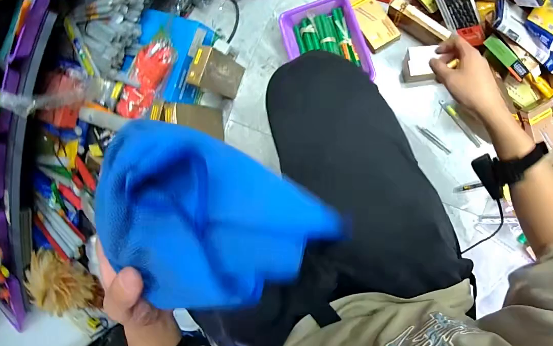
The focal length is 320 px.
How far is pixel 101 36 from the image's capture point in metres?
0.710

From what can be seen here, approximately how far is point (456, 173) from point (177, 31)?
2.887ft

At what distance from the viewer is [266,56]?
883 millimetres

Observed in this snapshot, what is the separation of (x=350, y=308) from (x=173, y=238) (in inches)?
10.99

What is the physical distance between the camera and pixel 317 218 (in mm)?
259

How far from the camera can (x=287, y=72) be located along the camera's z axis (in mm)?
388

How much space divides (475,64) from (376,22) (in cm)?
49.5

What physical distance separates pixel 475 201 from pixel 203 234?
0.820 metres

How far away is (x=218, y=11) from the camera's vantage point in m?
0.911

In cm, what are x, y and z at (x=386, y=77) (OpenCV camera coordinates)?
(29.9, -27.0, 81.0)

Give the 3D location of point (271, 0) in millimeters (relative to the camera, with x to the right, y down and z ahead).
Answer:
(-46, -520, 864)

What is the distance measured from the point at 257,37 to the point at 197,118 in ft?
1.035

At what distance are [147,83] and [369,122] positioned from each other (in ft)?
2.295

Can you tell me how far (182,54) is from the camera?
79.4cm

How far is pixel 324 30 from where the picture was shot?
2.615ft

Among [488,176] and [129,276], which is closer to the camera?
[129,276]

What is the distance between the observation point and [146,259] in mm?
193

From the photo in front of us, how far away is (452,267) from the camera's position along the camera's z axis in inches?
13.65

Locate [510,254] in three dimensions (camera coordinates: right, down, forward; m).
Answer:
(0.668, 0.254, 0.709)
